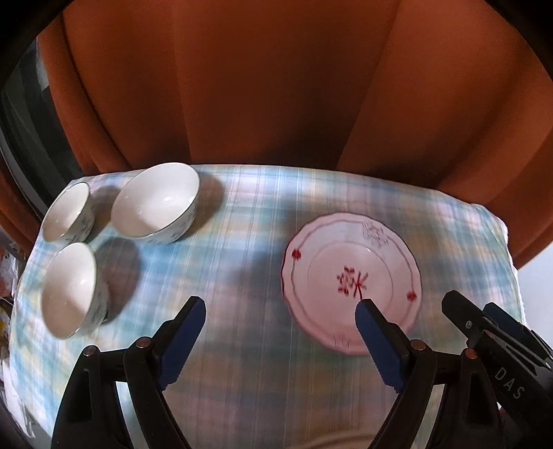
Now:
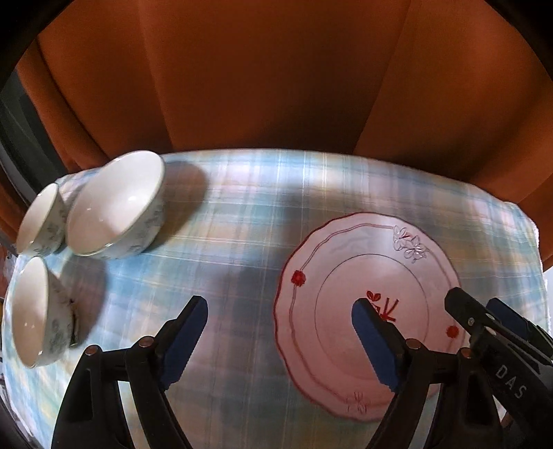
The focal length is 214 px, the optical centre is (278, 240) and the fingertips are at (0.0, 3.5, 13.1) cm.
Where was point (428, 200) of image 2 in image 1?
[395, 204]
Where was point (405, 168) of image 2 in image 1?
[378, 179]
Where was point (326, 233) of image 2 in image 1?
[314, 225]
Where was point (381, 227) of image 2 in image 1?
[353, 222]
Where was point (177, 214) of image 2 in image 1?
[200, 213]
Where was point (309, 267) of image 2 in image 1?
[303, 248]
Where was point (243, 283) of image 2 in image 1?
[256, 261]
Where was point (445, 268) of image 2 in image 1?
[404, 252]
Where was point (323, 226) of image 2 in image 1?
[312, 221]
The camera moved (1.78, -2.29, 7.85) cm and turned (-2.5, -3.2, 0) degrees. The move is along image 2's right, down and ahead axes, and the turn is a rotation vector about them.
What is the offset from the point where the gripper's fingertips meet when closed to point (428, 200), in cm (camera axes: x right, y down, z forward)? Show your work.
Same point in image 1: (395, 204)
Lens distortion: too large to triangulate
Estimated depth: about 23.6 cm
Right of the camera: about 20.4 cm
Down from the camera: about -5.4 cm
Offset = (right, down, depth) - fingertips = (20.4, -5.4, 23.6) - (0.0, 3.5, 13.1) = (20.4, -8.9, 10.5) cm
Between the fingers? no
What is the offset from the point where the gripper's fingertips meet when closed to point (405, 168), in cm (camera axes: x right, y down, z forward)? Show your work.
Same point in image 1: (378, 179)
Lens distortion: too large to triangulate
Estimated depth: about 25.0 cm
Right of the camera: about 17.8 cm
Down from the camera: about -10.1 cm
Offset = (right, down, depth) - fingertips = (17.8, -10.1, 25.0) - (0.0, 3.5, 13.1) = (17.8, -13.6, 11.9) cm
Between the fingers? no
